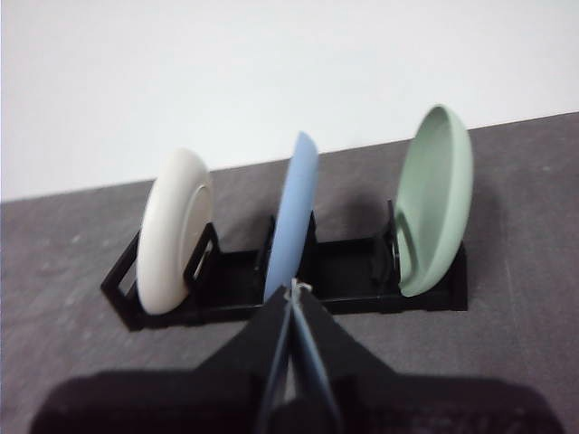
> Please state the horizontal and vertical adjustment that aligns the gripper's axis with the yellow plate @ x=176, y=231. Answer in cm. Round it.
To center the yellow plate @ x=176, y=231 on the tool axis, the gripper moves 12 centimeters left and 9 centimeters down.
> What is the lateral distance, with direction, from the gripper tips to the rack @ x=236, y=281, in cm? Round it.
The left-right offset of the rack @ x=236, y=281 with respect to the end effector is 8 centimeters left.
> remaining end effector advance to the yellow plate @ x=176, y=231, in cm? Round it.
Projected onto the approach axis, the distance from the fingertips to the yellow plate @ x=176, y=231 comes to 26 centimeters.
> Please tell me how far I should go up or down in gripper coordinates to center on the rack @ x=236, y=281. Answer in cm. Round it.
For the arm to point straight at the rack @ x=236, y=281, its up/down shift in the gripper's frame is 20 centimeters down.
